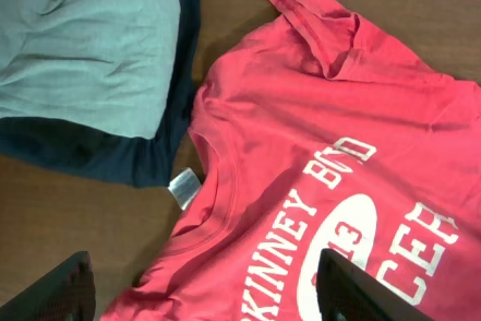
In the comparison of the dark blue garment seen at x=72, y=149 and the T-shirt seen at x=380, y=161, the gripper's nearest is the dark blue garment.
